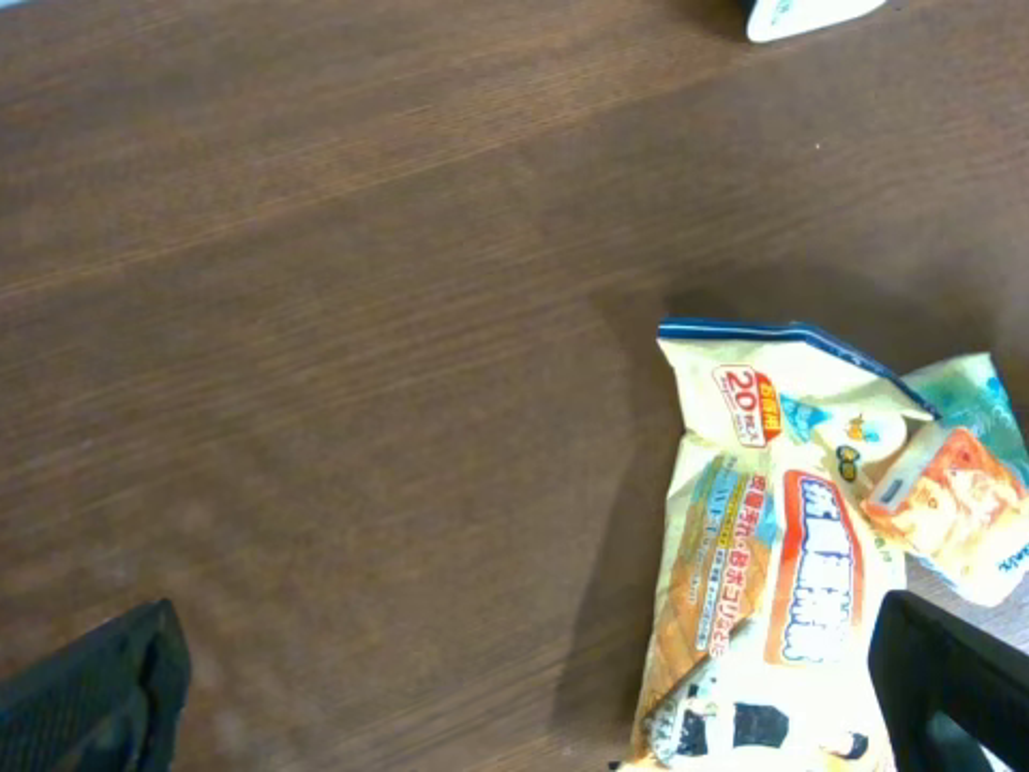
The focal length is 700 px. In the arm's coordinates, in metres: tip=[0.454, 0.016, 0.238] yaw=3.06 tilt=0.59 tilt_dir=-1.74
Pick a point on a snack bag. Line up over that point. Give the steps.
Snack bag: pixel (781, 571)
Spot straight below the gripper: (501, 523)
Error right in the picture ≈ 0.117 m
Error up in the picture ≈ -0.017 m
Picture right, in the arm's axes = (cos(yaw), sin(yaw)) = (cos(3.06), sin(3.06)) = (-0.997, 0.082)
Picture up, in the arm's axes = (-sin(yaw), cos(yaw)) = (-0.082, -0.997)
Move = error right * picture right + error up * picture up = 0.117 * (-0.997, 0.082) + (-0.017) * (-0.082, -0.997) = (-0.115, 0.027) m
New position = tip + move = (0.454, 0.016) + (-0.115, 0.027) = (0.339, 0.043) m
Distance to move = sqrt((-0.115)^2 + 0.027^2) = 0.118 m
Lined up to begin with (within 0.02 m)? 0.118 >= 0.02, so no
